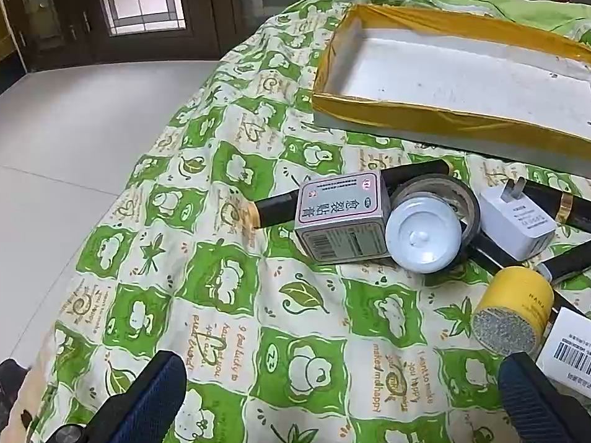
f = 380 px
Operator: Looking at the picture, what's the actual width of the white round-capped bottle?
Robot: around 34mm
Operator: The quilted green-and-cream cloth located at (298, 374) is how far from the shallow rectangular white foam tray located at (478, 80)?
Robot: around 329mm
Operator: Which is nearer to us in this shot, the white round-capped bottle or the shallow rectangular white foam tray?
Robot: the white round-capped bottle
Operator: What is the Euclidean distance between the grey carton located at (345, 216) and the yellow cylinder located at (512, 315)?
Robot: around 96mm
